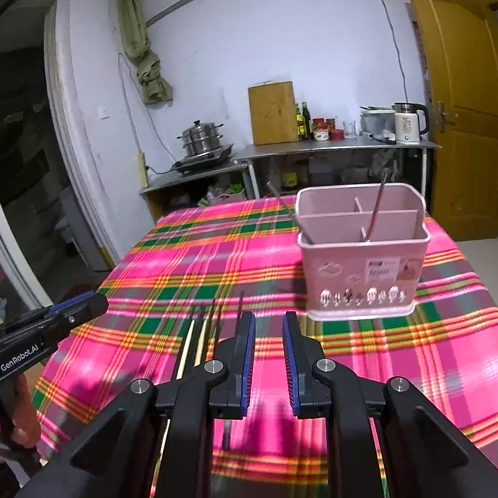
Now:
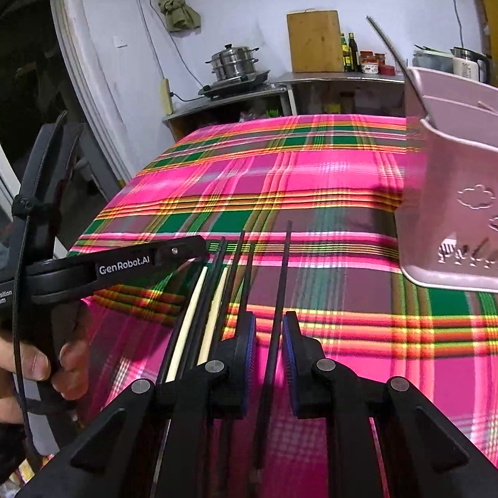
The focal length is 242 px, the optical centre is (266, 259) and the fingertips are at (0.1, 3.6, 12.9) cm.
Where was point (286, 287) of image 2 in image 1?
[239, 329]
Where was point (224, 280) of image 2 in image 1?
[205, 327]
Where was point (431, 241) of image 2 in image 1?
[314, 296]
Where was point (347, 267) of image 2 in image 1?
[274, 315]
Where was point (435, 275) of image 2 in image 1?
[325, 313]
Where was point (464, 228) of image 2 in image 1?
[330, 287]
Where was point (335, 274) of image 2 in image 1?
[266, 320]
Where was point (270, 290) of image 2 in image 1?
[231, 331]
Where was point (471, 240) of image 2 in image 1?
[339, 291]
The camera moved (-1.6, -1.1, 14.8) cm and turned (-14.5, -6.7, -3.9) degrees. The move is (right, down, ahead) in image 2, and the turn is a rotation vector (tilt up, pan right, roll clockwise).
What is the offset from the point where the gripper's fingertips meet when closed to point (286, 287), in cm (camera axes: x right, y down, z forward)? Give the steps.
Match in image 1: (239, 329)
Lens distortion: too large to triangulate
Depth by eye ≈ 17.9 cm
Right of the camera = (x - centre x) × depth / focal length = (286 - 266) × 17.9 / 242 = 1.5 cm
Down from the camera = (y - centre y) × depth / focal length = (287 - 259) × 17.9 / 242 = 2.1 cm
Offset = (right, down, depth) - fingertips = (1.5, 2.1, 17.9) - (0.1, 3.6, 12.9) = (1.4, -1.5, 5.0) cm
Between the fingers? no
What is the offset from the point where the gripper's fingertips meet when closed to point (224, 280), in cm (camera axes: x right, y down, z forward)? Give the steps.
Match in image 1: (205, 327)
Lens distortion: too large to triangulate
Depth by eye ≈ 19.6 cm
Right of the camera = (x - centre x) × depth / focal length = (224 - 266) × 19.6 / 242 = -3.4 cm
Down from the camera = (y - centre y) × depth / focal length = (280 - 259) × 19.6 / 242 = 1.7 cm
Offset = (right, down, depth) - fingertips = (-3.4, 1.7, 19.6) - (0.1, 3.6, 12.9) = (-3.5, -1.9, 6.7) cm
Between the fingers? no
